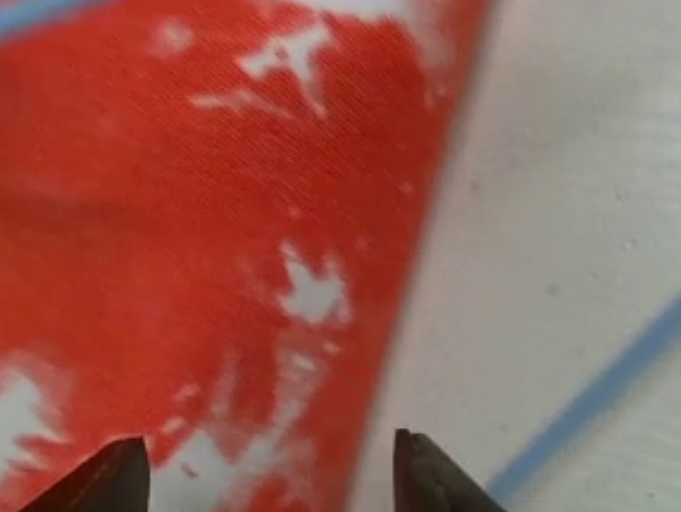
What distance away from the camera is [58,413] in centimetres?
16.8

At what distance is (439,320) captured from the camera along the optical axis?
0.187 meters

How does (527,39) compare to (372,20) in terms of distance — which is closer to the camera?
(372,20)

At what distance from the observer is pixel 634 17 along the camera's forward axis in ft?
0.594

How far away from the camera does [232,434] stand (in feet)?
0.545

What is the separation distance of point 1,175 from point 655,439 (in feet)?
0.435

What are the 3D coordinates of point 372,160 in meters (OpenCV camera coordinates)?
(0.006, -0.017, 0.171)

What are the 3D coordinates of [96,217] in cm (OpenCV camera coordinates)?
(-4.5, -0.7, 17.2)

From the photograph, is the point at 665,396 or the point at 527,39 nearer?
the point at 665,396

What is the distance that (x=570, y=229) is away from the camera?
7.07 inches

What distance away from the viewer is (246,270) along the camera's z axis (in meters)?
0.166

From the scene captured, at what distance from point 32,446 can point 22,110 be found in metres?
0.065

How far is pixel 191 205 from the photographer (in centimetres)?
16.7

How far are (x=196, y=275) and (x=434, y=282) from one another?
0.050 m

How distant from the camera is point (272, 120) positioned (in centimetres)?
16.6

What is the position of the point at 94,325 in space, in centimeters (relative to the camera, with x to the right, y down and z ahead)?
(-4.5, 1.3, 16.9)

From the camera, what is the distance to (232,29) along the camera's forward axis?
171mm

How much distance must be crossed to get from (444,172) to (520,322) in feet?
0.111

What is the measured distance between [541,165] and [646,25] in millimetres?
31

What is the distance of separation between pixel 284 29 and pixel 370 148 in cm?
2.6

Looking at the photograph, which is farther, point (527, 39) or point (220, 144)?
point (527, 39)
